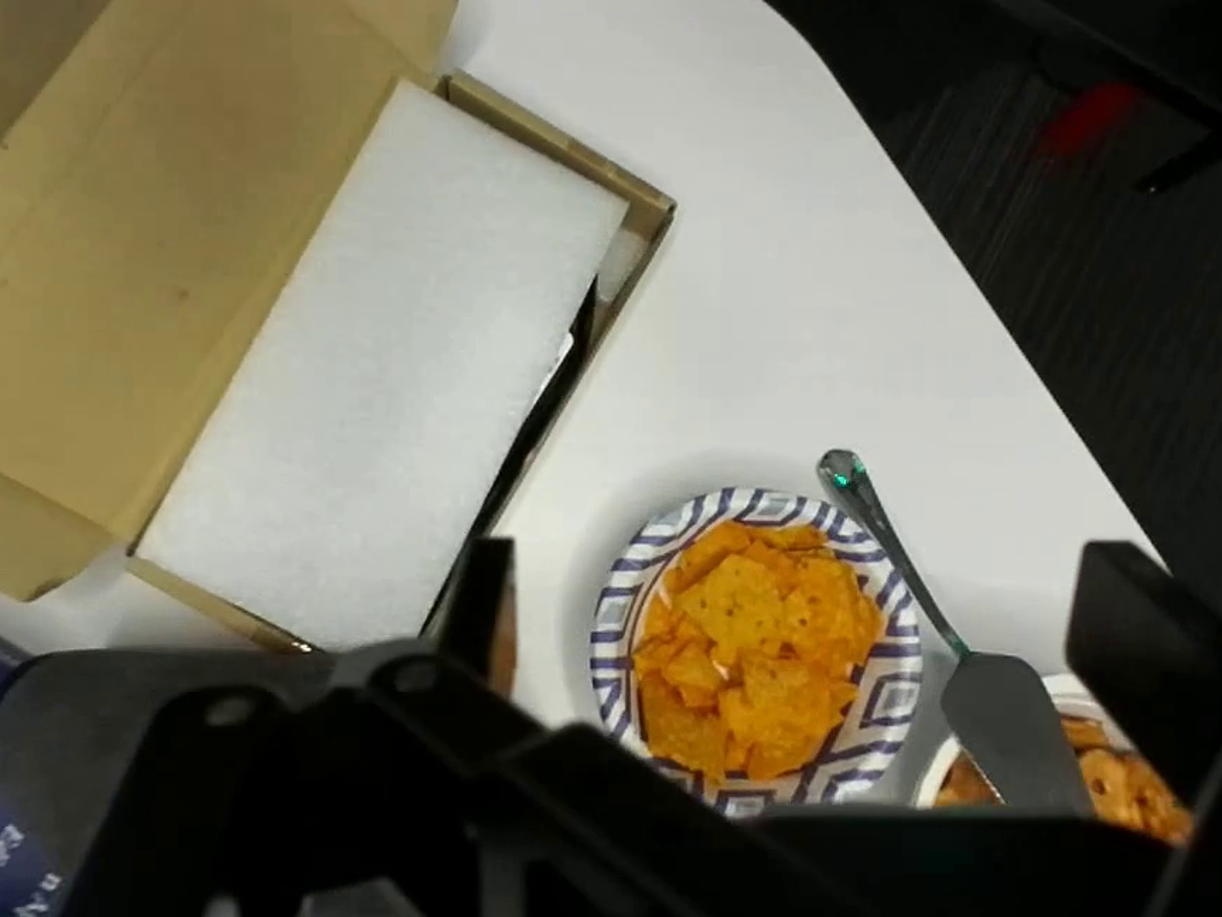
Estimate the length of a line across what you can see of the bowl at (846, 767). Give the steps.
True size ≈ 14.7 cm
Opposite edges: (620, 556), (903, 740)
Apparent size = √((903 - 620)² + (740 - 556)²) = 338 px
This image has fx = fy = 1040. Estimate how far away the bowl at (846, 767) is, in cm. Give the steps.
Distance from the camera = focal length · true size / apparent size = 1040 · 14.7 / 338 = 45.2 cm
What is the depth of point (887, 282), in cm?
51.9
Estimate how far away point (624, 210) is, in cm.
46.2
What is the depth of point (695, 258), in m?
0.505
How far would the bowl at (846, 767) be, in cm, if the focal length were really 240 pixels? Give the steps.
Distance from the camera = focal length · true size / apparent size = 240 · 14.7 / 338 = 10.4 cm
